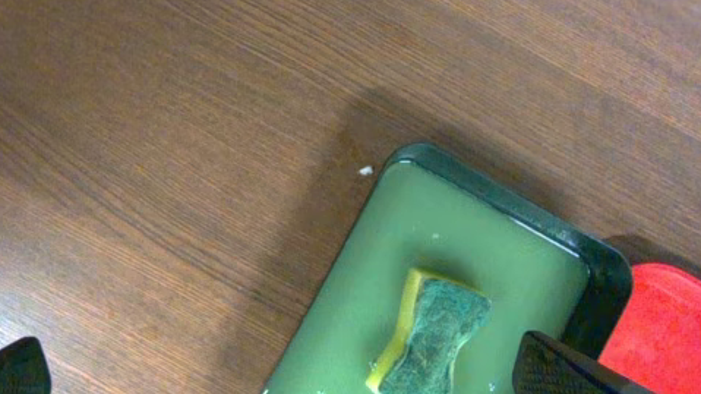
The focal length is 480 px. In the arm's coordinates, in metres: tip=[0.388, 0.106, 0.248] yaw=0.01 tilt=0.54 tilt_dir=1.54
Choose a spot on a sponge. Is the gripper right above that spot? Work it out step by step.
Sponge: at (445, 309)
Going straight down, the gripper lands at: (275, 267)
Offset right in the picture ≈ 0.117 m
Offset up in the picture ≈ -0.026 m
Picture right, in the arm's axes = (cos(yaw), sin(yaw)) = (cos(0.01), sin(0.01)) = (1.000, 0.010)
Picture up, in the arm's axes = (-sin(yaw), cos(yaw)) = (-0.010, 1.000)
Move = offset right × picture right + offset up × picture up = 0.117 × (1.000, 0.010) + (-0.026) × (-0.010, 1.000) = (0.117, -0.025) m
Target = tip + move = (0.388, 0.106) + (0.117, -0.025) = (0.505, 0.081) m
Length of the move = √(0.117² + (-0.025)²) = 0.120 m
Lined up (within 0.02 m)? 0.120 ≥ 0.02, so no
